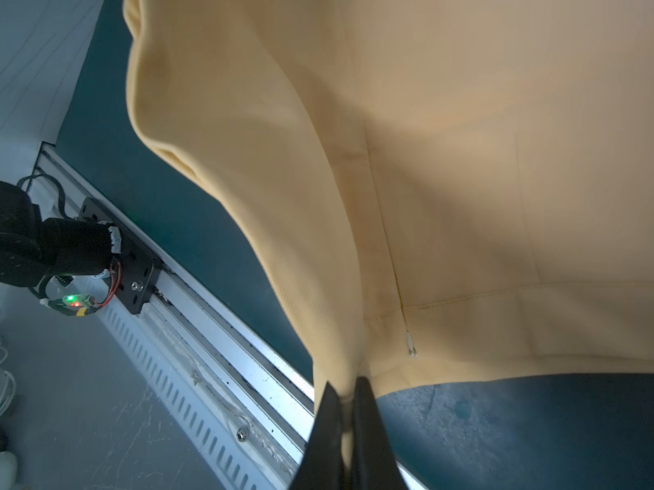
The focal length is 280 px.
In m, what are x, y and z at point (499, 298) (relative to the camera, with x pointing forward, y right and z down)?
(0.174, 0.113, 0.033)

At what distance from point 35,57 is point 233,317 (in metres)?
0.556

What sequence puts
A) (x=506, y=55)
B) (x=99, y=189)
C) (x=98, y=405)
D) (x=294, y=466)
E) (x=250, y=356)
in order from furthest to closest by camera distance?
(x=99, y=189) → (x=98, y=405) → (x=250, y=356) → (x=506, y=55) → (x=294, y=466)

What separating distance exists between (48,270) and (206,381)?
20.9 centimetres

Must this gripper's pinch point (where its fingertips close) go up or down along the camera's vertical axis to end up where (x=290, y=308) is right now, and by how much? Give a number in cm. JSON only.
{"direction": "up", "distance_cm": 2.7}

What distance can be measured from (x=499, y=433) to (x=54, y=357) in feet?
1.968

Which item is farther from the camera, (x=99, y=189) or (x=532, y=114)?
(x=99, y=189)

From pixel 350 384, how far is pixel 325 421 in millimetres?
12

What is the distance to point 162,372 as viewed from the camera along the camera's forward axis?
12.98 inches

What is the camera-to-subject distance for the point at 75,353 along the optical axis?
42.5 cm

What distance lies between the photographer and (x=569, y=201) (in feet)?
0.490

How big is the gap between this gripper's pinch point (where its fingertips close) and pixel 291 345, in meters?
0.164

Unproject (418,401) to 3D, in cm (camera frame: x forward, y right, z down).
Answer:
(19.8, 6.7, 10.6)

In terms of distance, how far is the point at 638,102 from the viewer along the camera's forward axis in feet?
0.443

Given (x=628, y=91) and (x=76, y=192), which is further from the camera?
(x=76, y=192)

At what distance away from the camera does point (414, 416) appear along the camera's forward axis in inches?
7.83

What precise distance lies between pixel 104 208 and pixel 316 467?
46.6 centimetres

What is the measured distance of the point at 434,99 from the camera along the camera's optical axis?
6.80 inches

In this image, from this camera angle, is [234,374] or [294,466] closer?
[294,466]

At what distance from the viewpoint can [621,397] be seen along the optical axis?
0.145m

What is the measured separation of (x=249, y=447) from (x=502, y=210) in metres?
0.283

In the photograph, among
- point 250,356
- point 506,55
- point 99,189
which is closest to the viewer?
point 506,55

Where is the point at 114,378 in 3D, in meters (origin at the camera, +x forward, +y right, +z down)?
(0.374, -0.270, 0.159)

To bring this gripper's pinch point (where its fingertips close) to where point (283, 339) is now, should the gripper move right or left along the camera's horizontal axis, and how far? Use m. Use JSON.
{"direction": "left", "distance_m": 0.043}

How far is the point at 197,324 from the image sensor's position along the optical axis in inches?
12.22

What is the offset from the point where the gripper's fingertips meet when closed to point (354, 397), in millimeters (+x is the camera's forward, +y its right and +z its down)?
(-14, 3, -6)

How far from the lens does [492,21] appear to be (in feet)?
0.526
